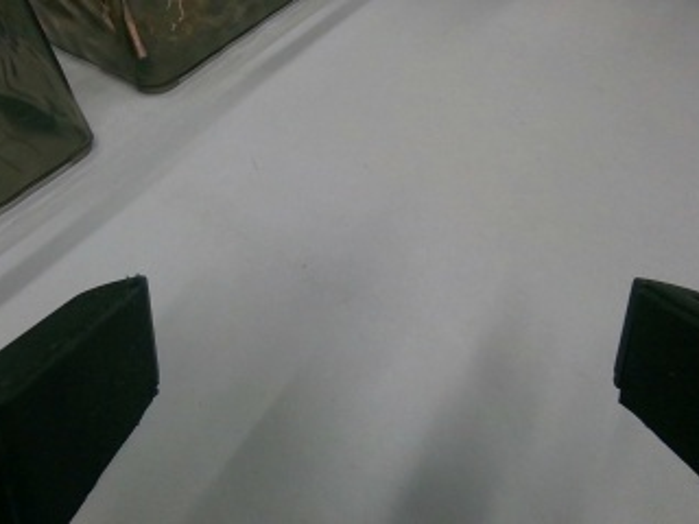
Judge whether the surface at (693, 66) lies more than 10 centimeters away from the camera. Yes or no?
Yes
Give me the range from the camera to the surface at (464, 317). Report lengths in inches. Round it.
That's 6 inches.
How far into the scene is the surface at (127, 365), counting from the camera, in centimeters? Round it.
Close to 8 centimeters.
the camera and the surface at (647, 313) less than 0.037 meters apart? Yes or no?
No
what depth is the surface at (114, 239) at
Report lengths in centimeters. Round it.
I'd say 16 centimeters.
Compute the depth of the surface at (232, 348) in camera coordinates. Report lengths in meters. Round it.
Estimated at 0.14 meters.
